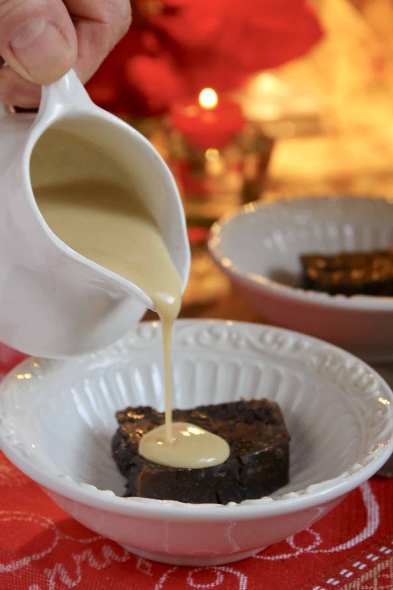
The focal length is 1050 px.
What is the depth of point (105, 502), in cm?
33.7
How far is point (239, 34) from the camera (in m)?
0.608
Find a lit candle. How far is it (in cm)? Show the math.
Location: (208, 120)
Edge pixels: (170, 119), (244, 121)
Span in pixels = √((244 - 170)² + (121 - 119)²) = 74 px
Physical span ≈ 4.3 cm
Depth = focal length · physical span / span in pixels = 1050 · 4.3 / 74 = 61.0 cm
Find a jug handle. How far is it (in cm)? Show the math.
Location: (63, 97)
Edge pixels: (38, 109), (84, 88)
Span in pixels = √((84 - 38)² + (109 - 88)²) = 51 px
Physical span ≈ 1.8 cm
Depth = focal length · physical span / span in pixels = 1050 · 1.8 / 51 = 37.1 cm
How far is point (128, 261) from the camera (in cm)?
39.4
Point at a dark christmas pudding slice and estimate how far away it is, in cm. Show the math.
Location: (218, 481)
Edge pixels: (114, 458), (287, 449)
Span in pixels = √((287 - 114)² + (458 - 449)²) = 173 px
Physical span ≈ 6.7 cm
Depth = focal length · physical span / span in pixels = 1050 · 6.7 / 173 = 40.7 cm
